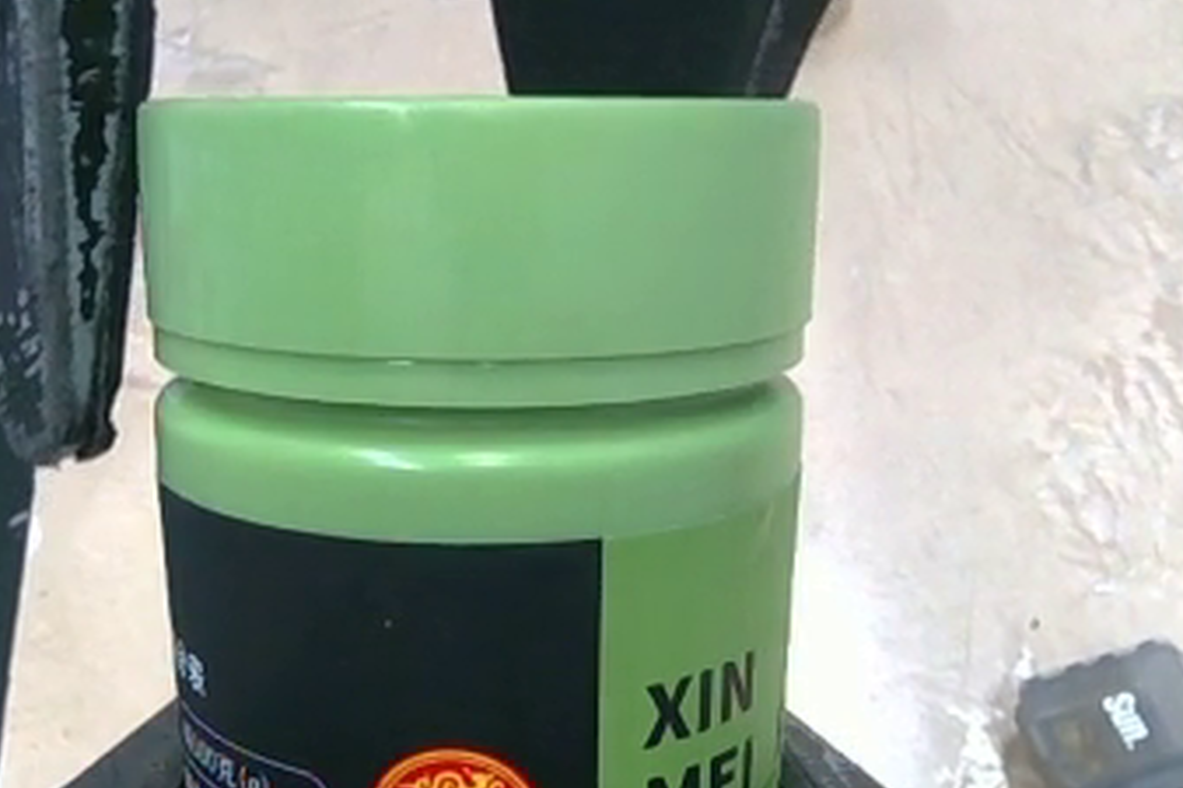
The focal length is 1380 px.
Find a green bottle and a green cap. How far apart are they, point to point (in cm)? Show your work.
Green bottle: at (477, 337), depth ≈ 8.2 cm
Green cap: at (369, 250), depth ≈ 8.1 cm
Difference in the image plane ≈ 0.8 cm
Depth difference = 8.2 - 8.1 = 0.1 cm
Distance = sqrt(difference in the image plane^2 + depth difference^2) = sqrt(0.8^2 + 0.1^2) = 0.8 cm
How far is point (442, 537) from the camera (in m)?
0.085
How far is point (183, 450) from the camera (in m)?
0.093
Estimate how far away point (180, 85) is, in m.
0.492
